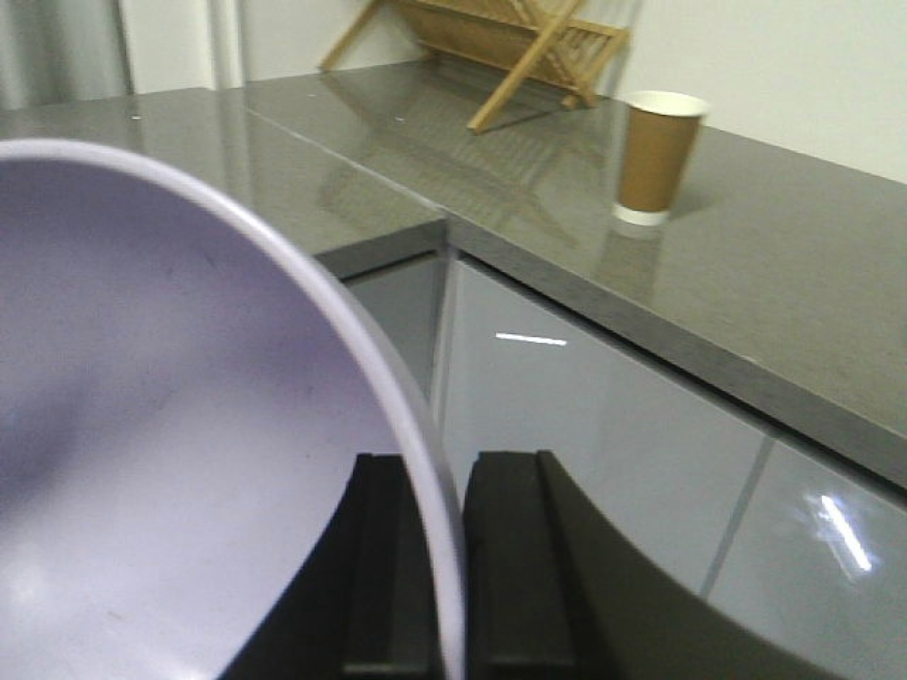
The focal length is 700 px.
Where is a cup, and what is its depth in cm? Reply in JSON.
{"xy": [666, 119], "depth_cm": 74.7}
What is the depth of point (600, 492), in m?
0.792
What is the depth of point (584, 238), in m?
0.786
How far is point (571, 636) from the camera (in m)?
0.077
